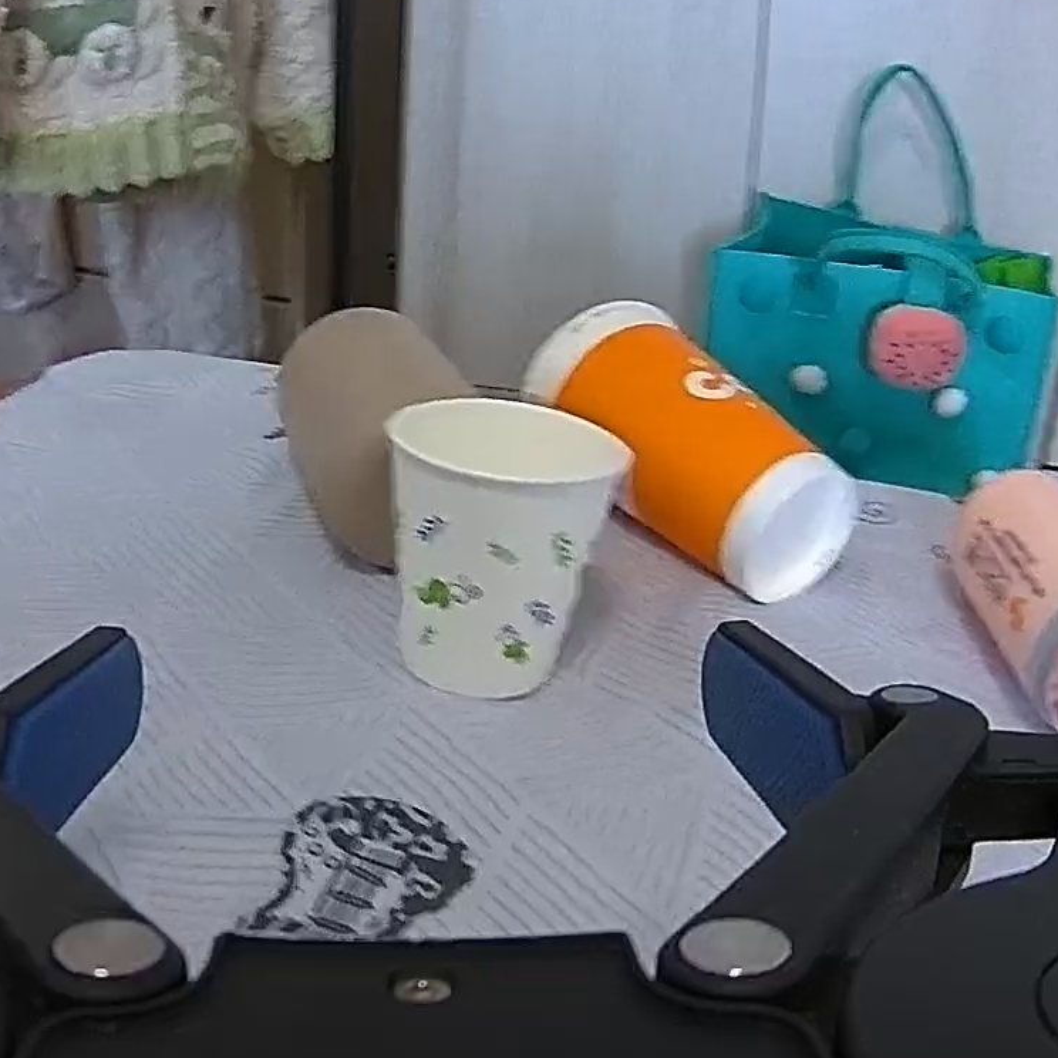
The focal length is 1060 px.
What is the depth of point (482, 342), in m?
1.11
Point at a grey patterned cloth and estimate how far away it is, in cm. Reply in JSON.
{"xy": [306, 794], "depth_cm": 28.1}
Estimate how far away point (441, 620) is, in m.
0.32
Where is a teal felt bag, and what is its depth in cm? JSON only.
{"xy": [906, 344], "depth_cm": 76.9}
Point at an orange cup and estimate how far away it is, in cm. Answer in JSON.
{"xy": [725, 479], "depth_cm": 38.2}
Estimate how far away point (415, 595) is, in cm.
32.4
